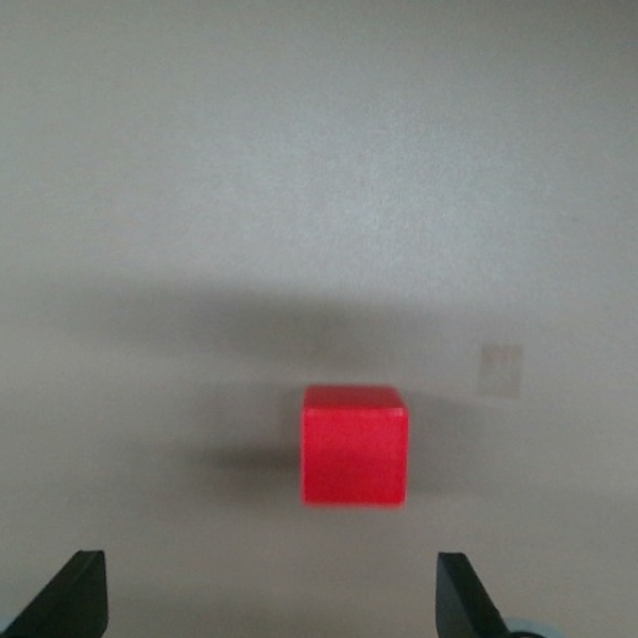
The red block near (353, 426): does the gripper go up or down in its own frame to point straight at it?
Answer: up
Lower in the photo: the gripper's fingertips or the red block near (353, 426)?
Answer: the gripper's fingertips
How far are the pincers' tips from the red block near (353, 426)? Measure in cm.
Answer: 10.4 centimetres
